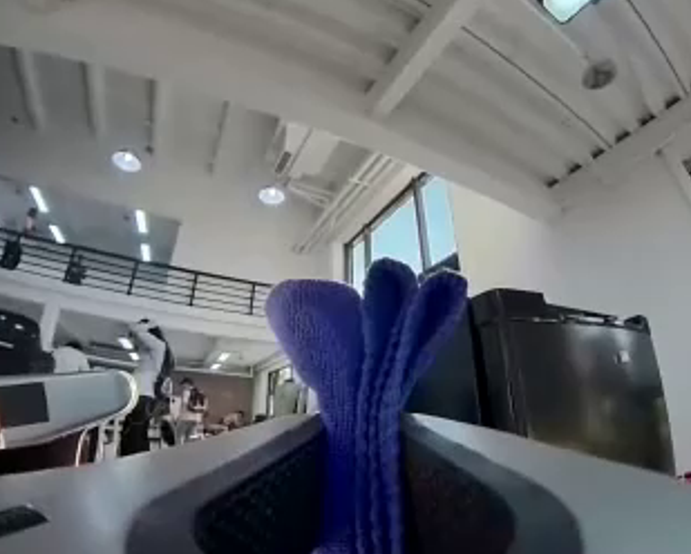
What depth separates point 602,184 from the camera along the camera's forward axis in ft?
7.793

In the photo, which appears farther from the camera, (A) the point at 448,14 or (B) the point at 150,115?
(B) the point at 150,115

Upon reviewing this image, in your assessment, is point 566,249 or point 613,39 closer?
point 613,39

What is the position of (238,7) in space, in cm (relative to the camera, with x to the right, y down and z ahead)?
(-57.3, -138.6, 140.9)

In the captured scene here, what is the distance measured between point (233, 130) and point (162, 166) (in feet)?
6.840

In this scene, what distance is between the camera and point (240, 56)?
1.566 meters

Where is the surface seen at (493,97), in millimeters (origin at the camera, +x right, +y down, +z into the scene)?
(961, -1164, 1908)

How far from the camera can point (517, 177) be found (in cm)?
250.2

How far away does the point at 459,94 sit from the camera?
1.911 meters

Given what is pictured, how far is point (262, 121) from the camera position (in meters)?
5.899

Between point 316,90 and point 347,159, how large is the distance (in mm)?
4505

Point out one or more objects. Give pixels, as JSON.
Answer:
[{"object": "blue microfibre cloth", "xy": [361, 340]}]

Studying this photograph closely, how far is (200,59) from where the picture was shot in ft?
4.785

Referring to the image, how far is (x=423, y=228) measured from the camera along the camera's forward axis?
5.213 m

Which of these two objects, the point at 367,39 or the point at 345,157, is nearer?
the point at 367,39

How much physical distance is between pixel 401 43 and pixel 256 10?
80.5cm

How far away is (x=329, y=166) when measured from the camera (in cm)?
625.6

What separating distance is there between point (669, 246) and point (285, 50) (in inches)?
115.28
